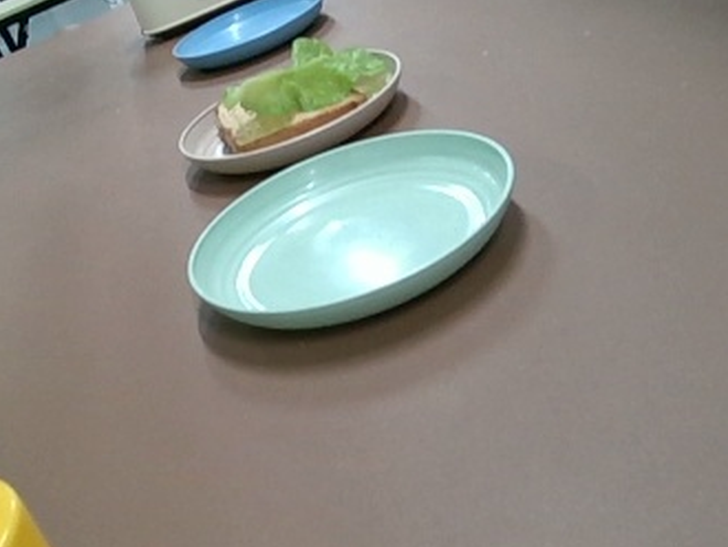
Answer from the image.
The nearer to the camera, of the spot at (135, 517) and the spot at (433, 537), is the spot at (433, 537).
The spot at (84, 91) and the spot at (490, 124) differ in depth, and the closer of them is the spot at (490, 124).
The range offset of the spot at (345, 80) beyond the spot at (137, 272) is 11.0 centimetres.
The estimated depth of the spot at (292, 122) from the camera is 68.5 centimetres.
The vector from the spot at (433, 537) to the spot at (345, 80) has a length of 46.0 centimetres.
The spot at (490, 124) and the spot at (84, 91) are 72.0 centimetres apart.
